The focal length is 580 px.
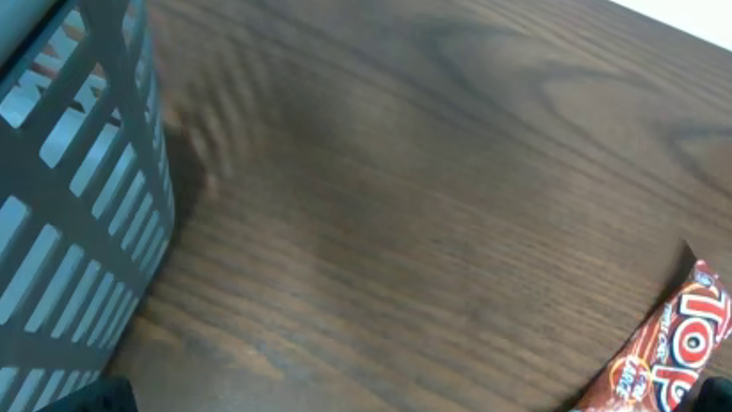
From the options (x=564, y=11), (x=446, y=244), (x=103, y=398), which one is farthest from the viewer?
(x=564, y=11)

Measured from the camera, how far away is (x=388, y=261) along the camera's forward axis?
0.358 m

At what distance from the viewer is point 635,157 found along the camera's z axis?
15.90 inches

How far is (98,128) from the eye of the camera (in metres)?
0.161

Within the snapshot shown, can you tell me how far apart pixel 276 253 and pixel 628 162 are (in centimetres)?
25.4

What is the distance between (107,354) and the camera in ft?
0.955

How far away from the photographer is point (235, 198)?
35.9 cm

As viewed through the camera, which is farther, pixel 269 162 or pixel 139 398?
pixel 269 162

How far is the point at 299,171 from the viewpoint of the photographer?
14.55 inches

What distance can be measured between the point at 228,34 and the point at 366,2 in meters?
0.100

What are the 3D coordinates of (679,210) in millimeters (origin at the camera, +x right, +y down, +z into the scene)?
(225, 3, 395)

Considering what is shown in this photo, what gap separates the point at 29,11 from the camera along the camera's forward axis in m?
0.078

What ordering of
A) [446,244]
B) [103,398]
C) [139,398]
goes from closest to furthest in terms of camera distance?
[103,398] < [139,398] < [446,244]

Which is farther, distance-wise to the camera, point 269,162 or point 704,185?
point 704,185

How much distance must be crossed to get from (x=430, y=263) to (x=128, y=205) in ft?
0.637

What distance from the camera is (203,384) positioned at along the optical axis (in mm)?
323

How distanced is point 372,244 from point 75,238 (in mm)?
201

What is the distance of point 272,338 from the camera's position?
1.099 ft

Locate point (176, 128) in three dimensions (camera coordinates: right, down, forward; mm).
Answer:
(-117, -48, 370)

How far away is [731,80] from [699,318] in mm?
213

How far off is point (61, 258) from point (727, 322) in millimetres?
362

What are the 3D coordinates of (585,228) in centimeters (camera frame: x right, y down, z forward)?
(14.9, 1.5, 38.1)

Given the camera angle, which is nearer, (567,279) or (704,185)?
(567,279)
